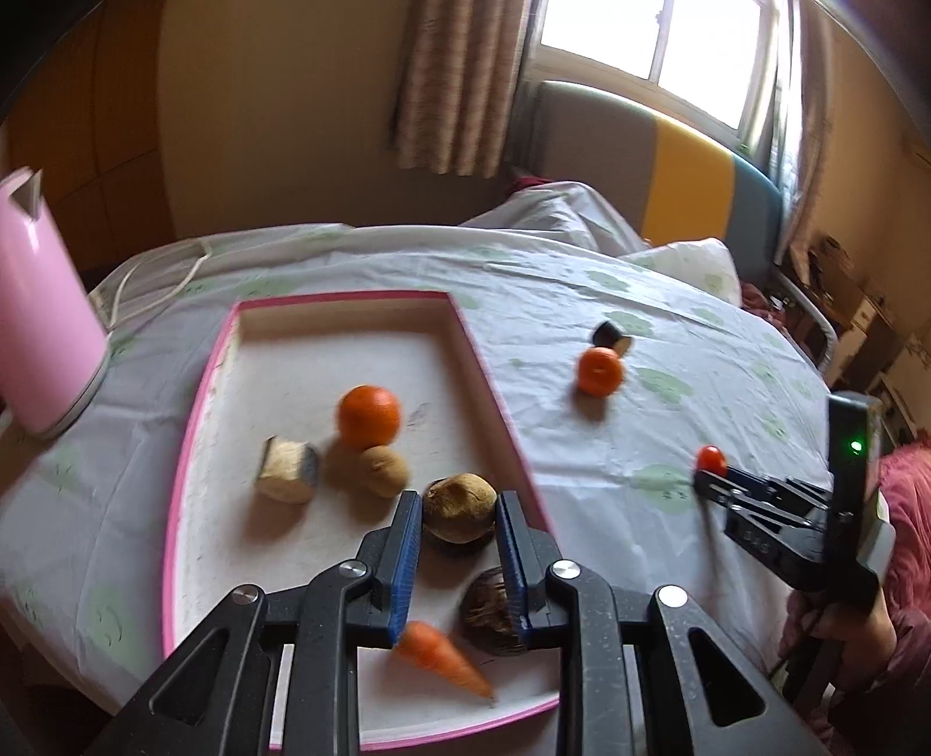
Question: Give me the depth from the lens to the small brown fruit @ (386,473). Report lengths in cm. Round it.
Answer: Roughly 18 cm

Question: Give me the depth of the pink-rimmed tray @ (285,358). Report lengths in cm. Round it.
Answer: Roughly 25 cm

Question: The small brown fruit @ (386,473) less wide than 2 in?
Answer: Yes

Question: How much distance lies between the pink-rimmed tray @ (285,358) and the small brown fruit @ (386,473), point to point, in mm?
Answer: Roughly 141 mm

